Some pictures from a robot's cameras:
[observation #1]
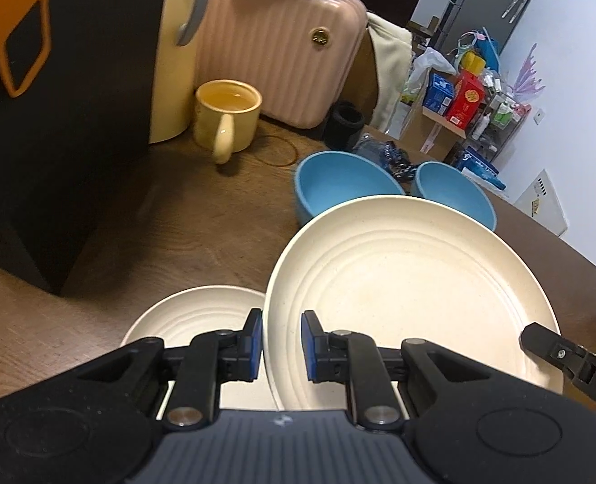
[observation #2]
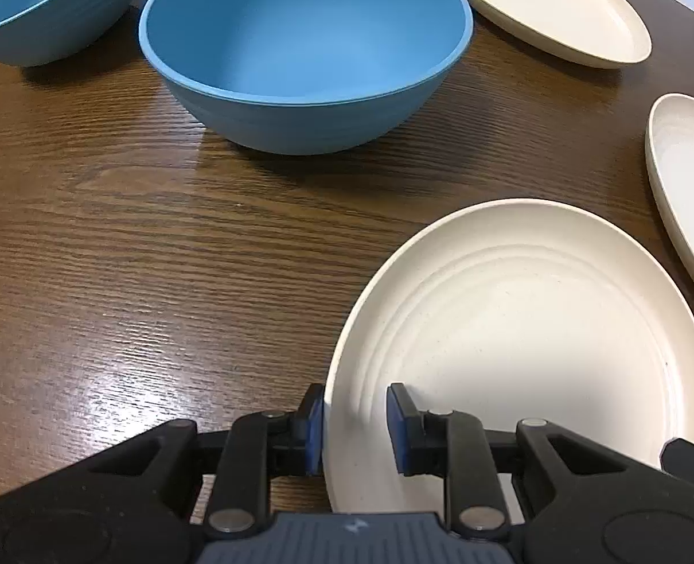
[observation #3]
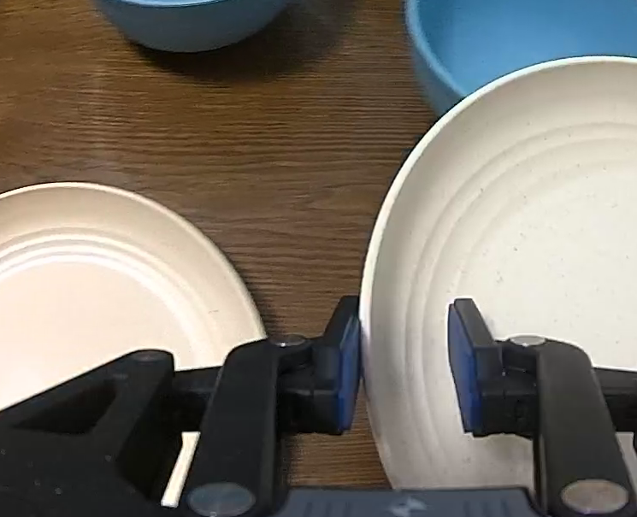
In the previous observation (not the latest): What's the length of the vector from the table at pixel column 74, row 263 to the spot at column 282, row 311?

roughly 11.0 centimetres

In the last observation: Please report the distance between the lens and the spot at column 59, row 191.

I'd say 28.7 centimetres.

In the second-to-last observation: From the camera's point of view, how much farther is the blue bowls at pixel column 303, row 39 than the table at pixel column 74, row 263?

The gap is 3.7 centimetres.

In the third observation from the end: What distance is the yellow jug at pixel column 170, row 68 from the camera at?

The depth is 36.9 centimetres.

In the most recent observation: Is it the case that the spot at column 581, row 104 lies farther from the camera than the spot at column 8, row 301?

No.

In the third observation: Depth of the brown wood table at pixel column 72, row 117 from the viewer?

Estimated at 34.4 centimetres.

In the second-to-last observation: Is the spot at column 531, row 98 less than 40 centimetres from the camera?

Yes.

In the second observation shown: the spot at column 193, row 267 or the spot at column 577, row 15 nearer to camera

The spot at column 193, row 267 is in front.

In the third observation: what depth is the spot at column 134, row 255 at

29.3 centimetres, roughly.

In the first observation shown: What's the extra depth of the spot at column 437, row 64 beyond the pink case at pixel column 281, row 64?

That's about 135.8 centimetres.

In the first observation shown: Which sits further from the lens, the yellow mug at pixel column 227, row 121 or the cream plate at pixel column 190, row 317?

Farther: the yellow mug

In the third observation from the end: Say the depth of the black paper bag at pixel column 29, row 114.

It's about 17.1 centimetres away.

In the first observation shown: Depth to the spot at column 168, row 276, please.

It's roughly 34.3 centimetres from the lens.

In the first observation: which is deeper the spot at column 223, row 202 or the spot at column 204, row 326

That's the spot at column 223, row 202.

